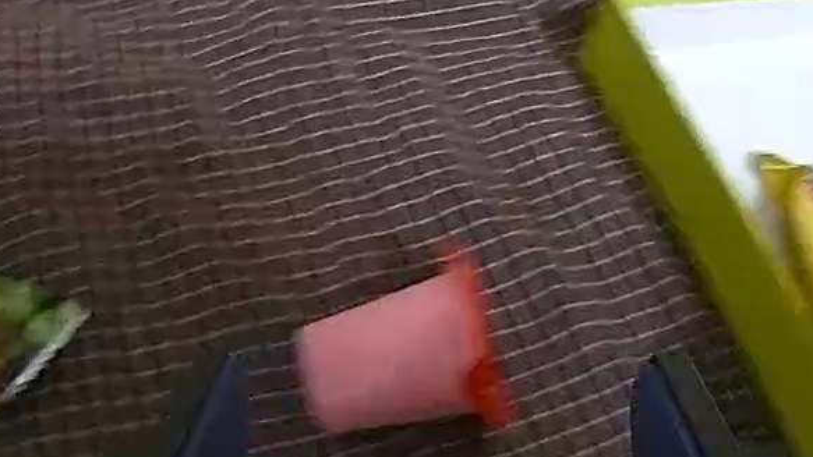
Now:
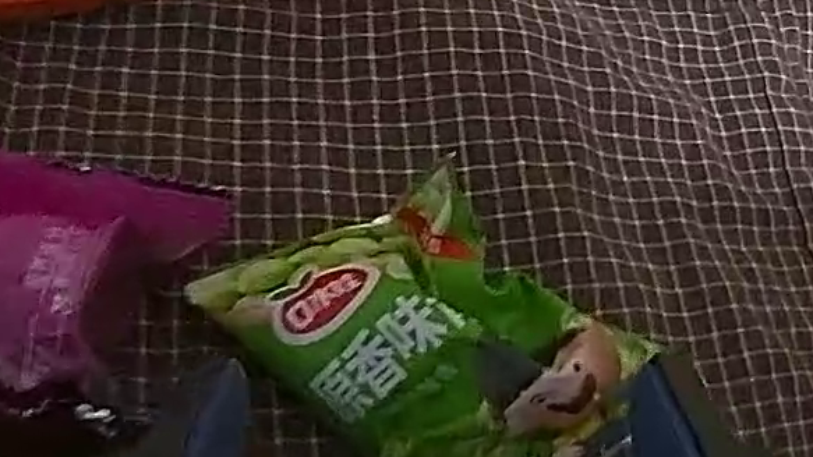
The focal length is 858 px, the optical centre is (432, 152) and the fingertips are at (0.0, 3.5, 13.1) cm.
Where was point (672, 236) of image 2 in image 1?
[140, 196]
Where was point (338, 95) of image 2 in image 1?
out of view
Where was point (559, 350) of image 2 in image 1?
out of view
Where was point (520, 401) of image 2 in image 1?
out of view
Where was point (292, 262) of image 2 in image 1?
out of view
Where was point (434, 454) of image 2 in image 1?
out of view
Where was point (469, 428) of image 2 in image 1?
out of view
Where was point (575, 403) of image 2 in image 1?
out of view
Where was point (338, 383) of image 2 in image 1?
out of view
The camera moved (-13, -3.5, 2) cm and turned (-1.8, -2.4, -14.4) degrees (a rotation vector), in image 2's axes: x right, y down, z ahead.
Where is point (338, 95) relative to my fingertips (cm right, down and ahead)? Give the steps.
Same point in image 1: out of view, so can't triangulate
Depth ≈ 20.4 cm
Right of the camera = (x − centre x) × depth ÷ focal length = (338 − 432) × 20.4 ÷ 858 = -2.2 cm
Down from the camera = (y − centre y) × depth ÷ focal length = (95 − 152) × 20.4 ÷ 858 = -1.4 cm
Offset = (right, down, depth) − fingertips = (-2.2, -1.4, 20.4) − (0.0, 3.5, 13.1) = (-2.2, -4.9, 7.3) cm
Between the fingers? no
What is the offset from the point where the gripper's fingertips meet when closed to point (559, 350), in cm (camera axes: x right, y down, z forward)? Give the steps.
Same point in image 1: out of view, so can't triangulate
Depth ≈ 14.9 cm
Right of the camera = (x − centre x) × depth ÷ focal length = (559 − 432) × 14.9 ÷ 858 = 2.2 cm
Down from the camera = (y − centre y) × depth ÷ focal length = (350 − 152) × 14.9 ÷ 858 = 3.4 cm
Offset = (right, down, depth) − fingertips = (2.2, 3.4, 14.9) − (0.0, 3.5, 13.1) = (2.2, -0.1, 1.8) cm
Between the fingers? no
